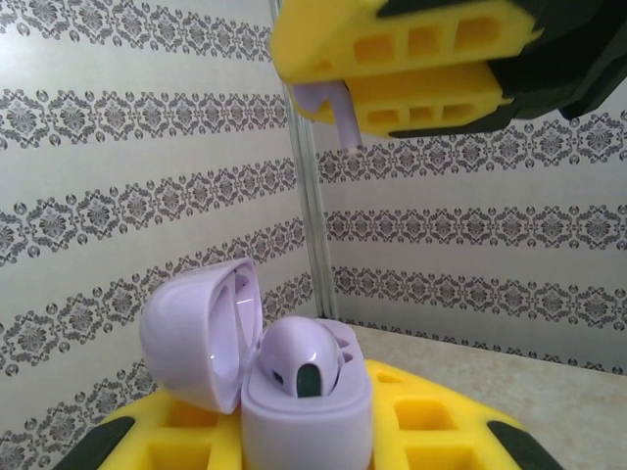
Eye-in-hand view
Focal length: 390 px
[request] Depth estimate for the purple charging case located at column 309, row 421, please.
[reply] 5.2 cm
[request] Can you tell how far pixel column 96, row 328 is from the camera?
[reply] 54.6 cm
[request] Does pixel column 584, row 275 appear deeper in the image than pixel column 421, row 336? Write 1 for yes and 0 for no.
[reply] 0
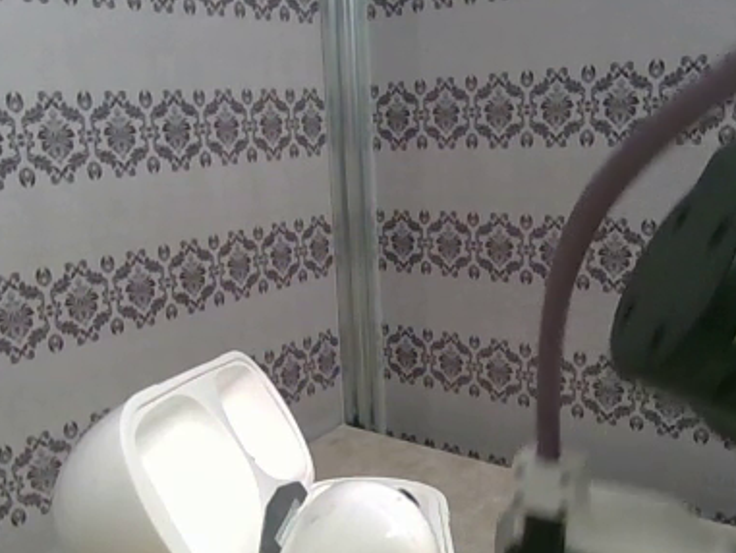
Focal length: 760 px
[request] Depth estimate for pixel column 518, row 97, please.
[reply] 74.3 cm
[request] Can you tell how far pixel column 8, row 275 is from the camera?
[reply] 58.3 cm
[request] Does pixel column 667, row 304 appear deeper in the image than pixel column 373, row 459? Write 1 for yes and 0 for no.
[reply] 0
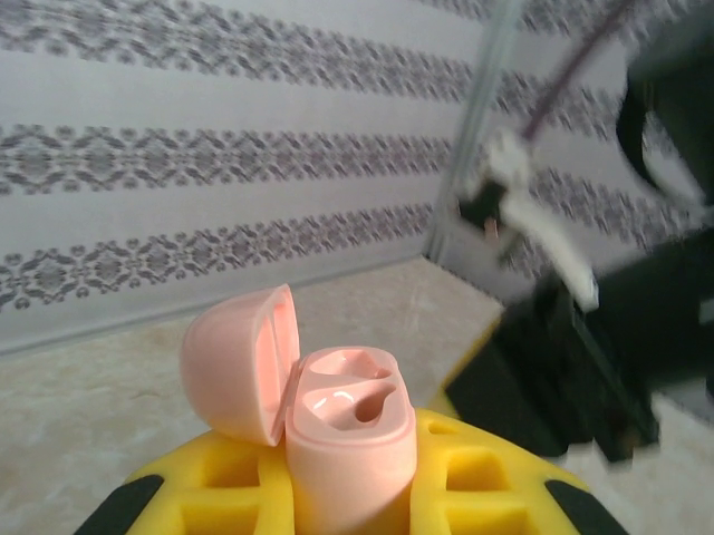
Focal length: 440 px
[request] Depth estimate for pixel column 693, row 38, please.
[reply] 12.7 cm
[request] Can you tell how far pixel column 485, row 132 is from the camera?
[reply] 83.1 cm
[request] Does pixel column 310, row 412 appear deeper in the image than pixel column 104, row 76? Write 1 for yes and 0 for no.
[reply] 0
